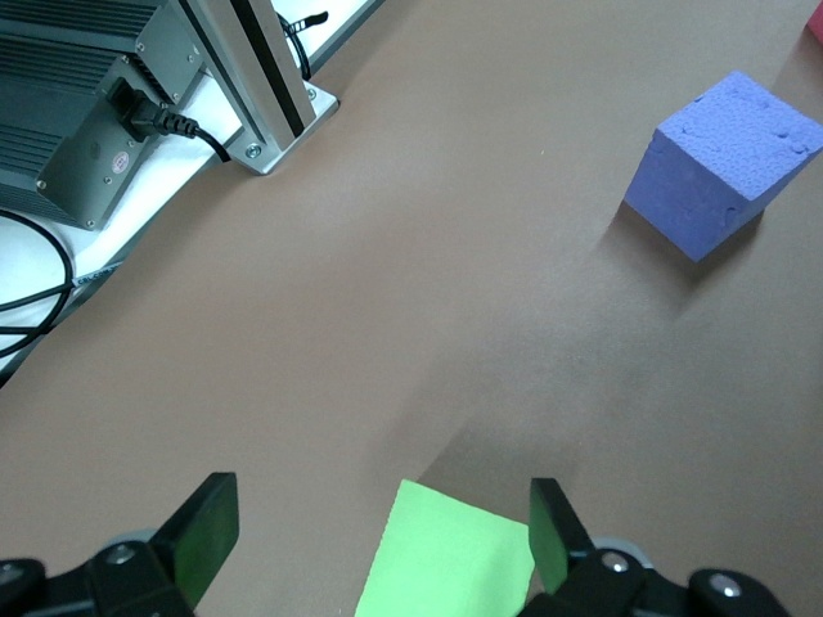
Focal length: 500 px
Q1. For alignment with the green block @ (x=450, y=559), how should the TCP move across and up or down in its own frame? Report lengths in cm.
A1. right: 2.4, down: 3.7

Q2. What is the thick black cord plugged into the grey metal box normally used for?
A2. Supplying electrical power

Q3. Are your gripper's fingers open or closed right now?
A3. Open

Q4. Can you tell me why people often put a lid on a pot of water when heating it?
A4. A lid keeps the heat in, so the water boils faster.

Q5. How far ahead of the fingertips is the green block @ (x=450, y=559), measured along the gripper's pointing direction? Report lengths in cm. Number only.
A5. 2.8

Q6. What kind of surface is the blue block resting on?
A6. A plain brownish flat surface

